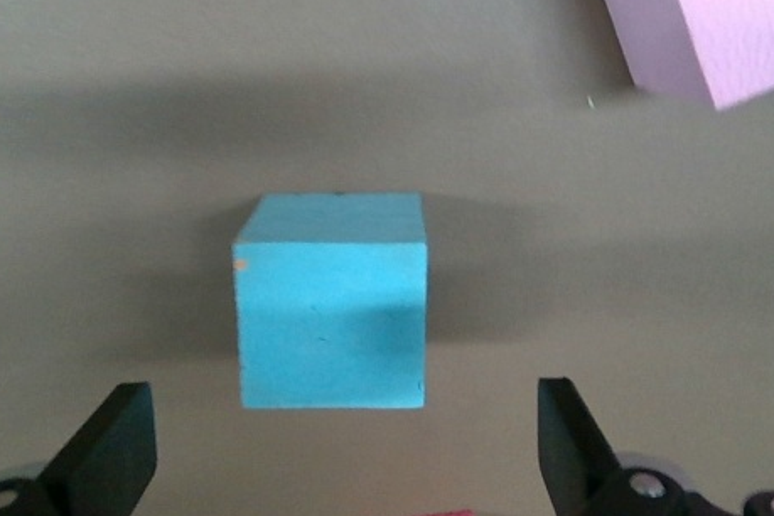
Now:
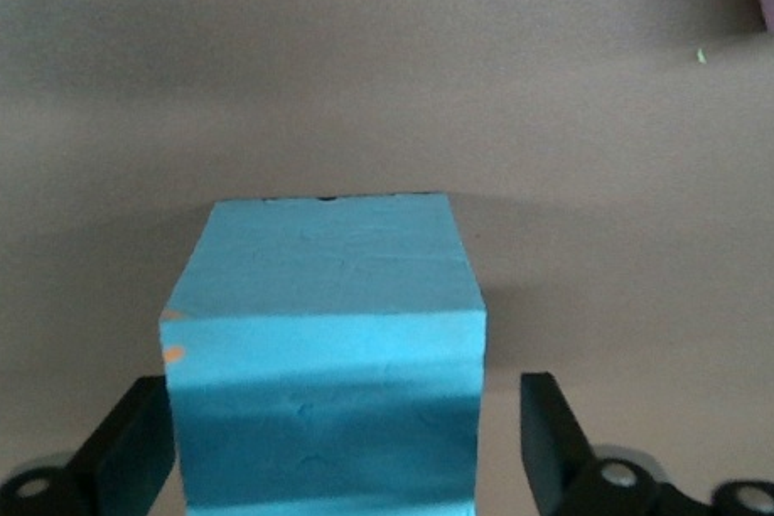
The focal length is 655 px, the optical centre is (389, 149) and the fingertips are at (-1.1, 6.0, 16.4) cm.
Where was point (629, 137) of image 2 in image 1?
[545, 157]
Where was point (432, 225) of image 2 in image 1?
[405, 206]
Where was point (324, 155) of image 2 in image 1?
[337, 169]
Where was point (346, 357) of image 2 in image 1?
[343, 272]
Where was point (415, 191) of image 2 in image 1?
[398, 190]
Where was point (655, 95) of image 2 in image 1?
[561, 128]
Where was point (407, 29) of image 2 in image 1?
[393, 85]
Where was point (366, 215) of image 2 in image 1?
[363, 202]
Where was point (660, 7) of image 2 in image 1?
[561, 71]
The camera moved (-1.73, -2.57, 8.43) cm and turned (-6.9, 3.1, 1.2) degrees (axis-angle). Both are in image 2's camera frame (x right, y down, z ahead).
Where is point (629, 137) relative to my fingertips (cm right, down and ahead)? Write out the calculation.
Match in image 1: (545, 157)
Lens distortion: small
Corrected for the turn = (545, 157) rotated by (6.9, -3.1, -1.2) degrees = (508, 75)
Disparity in x = 508 - 629 = -121 px
Pixels from centre = 508 - 389 = 119 px
Depth = (focal length × move right - pixels from centre × move ahead) / disparity = (655 × (-1.73) - 119 × 8.43) / (-121) = (-1133.15 - 1003.17) / (-121) = -2136.32 / (-121) = 17.7 cm
Right of the camera = (x - centre x) × depth / focal length = (629 - 389) × 17.7 / 655 = 6.5 cm
Down from the camera = (y - centre y) × depth / focal length = (137 - 149) × 17.7 / 655 = -0.3 cm
From the fingertips = (right, down, depth) - fingertips = (6.5, -0.3, 17.7) - (-1.1, 6.0, 16.4) = (7.6, -6.3, 1.3) cm
If I closed now, would that point be between the fingertips? no
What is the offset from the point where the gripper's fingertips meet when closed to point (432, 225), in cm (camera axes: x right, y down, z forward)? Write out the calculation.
Match in image 1: (405, 206)
Lens distortion: small
Corrected for the turn = (405, 206) rotated by (6.9, -3.1, -1.2) degrees = (370, 127)
Disparity in y = 127 - 225 = -98 px
Pixels from centre = 127 - 149 = -22 px
Depth = (focal length × move down - pixels from centre × move ahead) / disparity = (655 × (-2.57) - (-22) × 8.43) / (-98) = (-1683.35 - (-185.46)) / (-98) = -1497.89 / (-98) = 15.3 cm
Right of the camera = (x - centre x) × depth / focal length = (432 - 389) × 15.3 / 655 = 1.0 cm
Down from the camera = (y - centre y) × depth / focal length = (225 - 149) × 15.3 / 655 = 1.8 cm
From the fingertips = (right, down, depth) - fingertips = (1.0, 1.8, 15.3) - (-1.1, 6.0, 16.4) = (2.1, -4.2, -1.1) cm
If I closed now, would that point be between the fingertips? no
